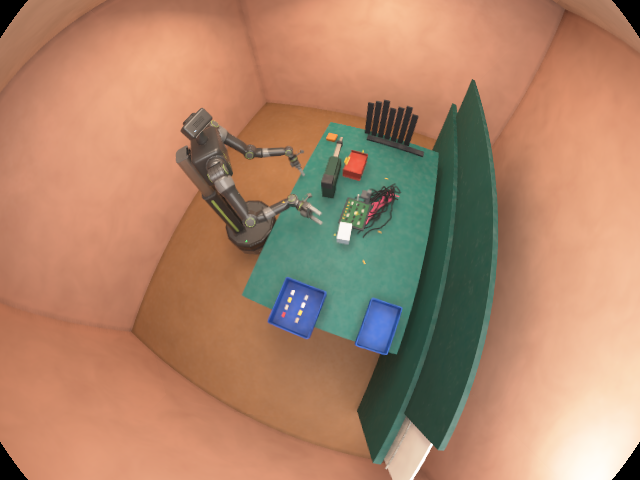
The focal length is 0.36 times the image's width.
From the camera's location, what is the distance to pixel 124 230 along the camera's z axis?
171.8 cm

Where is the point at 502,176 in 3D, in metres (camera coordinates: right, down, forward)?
(2.160, -0.752, 2.019)

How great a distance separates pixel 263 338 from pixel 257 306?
31.7 centimetres

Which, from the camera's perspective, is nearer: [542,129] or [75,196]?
[75,196]

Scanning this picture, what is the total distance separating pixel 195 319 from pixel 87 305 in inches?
48.81

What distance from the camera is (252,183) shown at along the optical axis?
2.64 meters

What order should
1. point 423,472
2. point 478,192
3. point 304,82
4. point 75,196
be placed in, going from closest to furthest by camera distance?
point 478,192 → point 75,196 → point 423,472 → point 304,82

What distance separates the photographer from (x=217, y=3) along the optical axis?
4.549ft

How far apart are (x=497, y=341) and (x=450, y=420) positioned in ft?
4.43

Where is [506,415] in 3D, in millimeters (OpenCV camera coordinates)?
(1269, 1194, 836)

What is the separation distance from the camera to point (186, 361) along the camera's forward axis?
1878 mm

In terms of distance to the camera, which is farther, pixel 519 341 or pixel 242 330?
pixel 242 330

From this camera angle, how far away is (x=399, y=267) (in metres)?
1.41

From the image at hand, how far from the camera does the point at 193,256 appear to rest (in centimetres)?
232.3

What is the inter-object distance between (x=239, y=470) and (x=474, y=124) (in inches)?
110.03

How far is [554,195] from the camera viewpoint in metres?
1.08

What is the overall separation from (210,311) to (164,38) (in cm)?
282.1

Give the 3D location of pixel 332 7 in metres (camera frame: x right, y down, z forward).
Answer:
(0.138, -2.571, 1.576)

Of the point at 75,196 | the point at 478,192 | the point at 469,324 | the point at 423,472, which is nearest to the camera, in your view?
the point at 469,324

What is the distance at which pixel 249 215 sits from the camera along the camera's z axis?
4.316 feet

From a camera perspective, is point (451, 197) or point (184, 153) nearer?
point (184, 153)

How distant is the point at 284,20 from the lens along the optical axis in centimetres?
185.5

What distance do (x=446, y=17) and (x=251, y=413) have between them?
4.37 meters
